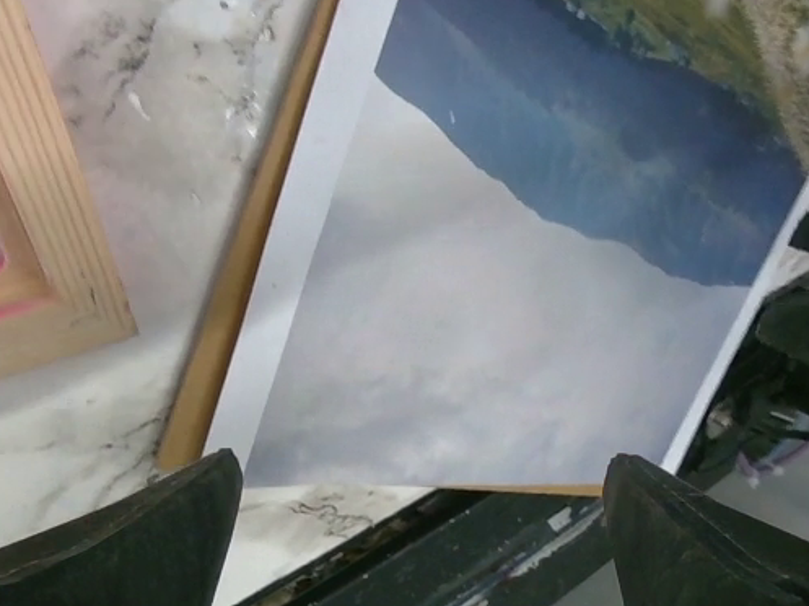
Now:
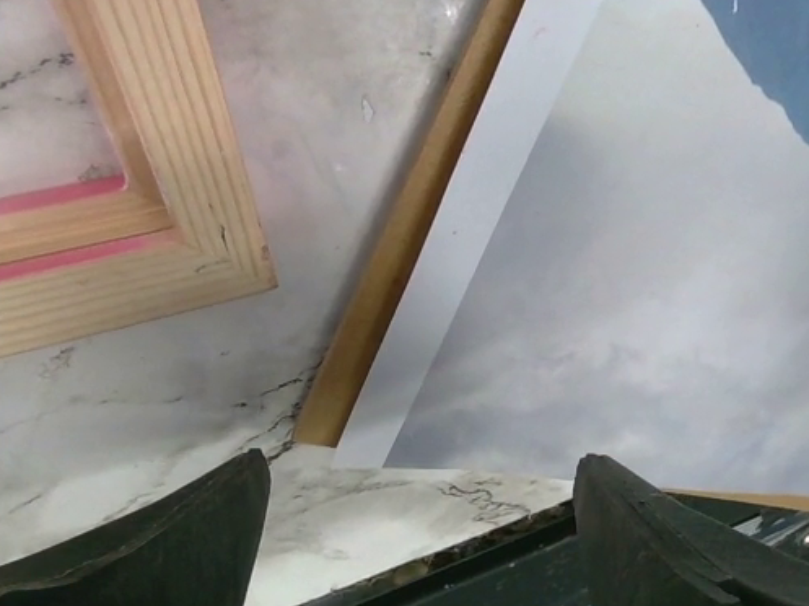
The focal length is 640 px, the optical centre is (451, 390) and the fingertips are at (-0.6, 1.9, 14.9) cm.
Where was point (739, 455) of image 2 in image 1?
[536, 451]
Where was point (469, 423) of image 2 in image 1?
[307, 442]
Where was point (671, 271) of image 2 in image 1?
[448, 305]
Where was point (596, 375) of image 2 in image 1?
[406, 393]
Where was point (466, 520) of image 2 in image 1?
[318, 535]
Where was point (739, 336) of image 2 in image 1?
[513, 353]
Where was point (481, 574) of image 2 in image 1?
[339, 589]
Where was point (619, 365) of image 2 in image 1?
[423, 383]
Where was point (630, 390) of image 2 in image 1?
[436, 403]
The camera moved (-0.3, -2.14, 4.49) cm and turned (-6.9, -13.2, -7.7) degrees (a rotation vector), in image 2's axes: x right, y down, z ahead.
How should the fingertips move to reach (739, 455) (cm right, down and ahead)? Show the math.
In image 1: (536, 451)
Lens distortion: small
Without the rotation = (536, 451) rotated by (6.9, 13.2, 7.7) degrees = (688, 397)
Disparity in y = 397 - 455 = -58 px
Pixels from centre = 397 - 390 = 7 px
Depth = (focal length * move down - pixels from centre * move ahead) / disparity = (640 * (-2.14) - 7 * 4.49) / (-58) = (-1369.6 - 31.43) / (-58) = -1401.03 / (-58) = 24.2 cm
Right of the camera = (x - centre x) * depth / focal length = (739 - 451) * 24.2 / 640 = 10.9 cm
Down from the camera = (y - centre y) * depth / focal length = (455 - 390) * 24.2 / 640 = 2.5 cm
Offset = (right, down, depth) - fingertips = (10.9, 2.5, 24.2) - (-0.6, 1.9, 14.9) = (11.5, 0.6, 9.3) cm
Between the fingers? no
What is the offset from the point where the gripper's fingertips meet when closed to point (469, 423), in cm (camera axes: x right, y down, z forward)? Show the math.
In image 1: (307, 442)
Lens distortion: small
Without the rotation = (307, 442) rotated by (6.9, 13.2, 7.7) degrees = (456, 355)
Disparity in y = 355 - 423 = -68 px
Pixels from centre = 355 - 390 = -35 px
Depth = (focal length * move down - pixels from centre * move ahead) / disparity = (640 * (-2.14) - (-35) * 4.49) / (-68) = (-1369.6 - (-157.15)) / (-68) = -1212.45 / (-68) = 17.8 cm
Right of the camera = (x - centre x) * depth / focal length = (469 - 451) * 17.8 / 640 = 0.5 cm
Down from the camera = (y - centre y) * depth / focal length = (423 - 390) * 17.8 / 640 = 0.9 cm
Offset = (right, down, depth) - fingertips = (0.5, 0.9, 17.8) - (-0.6, 1.9, 14.9) = (1.1, -1.0, 2.9) cm
Between the fingers? no
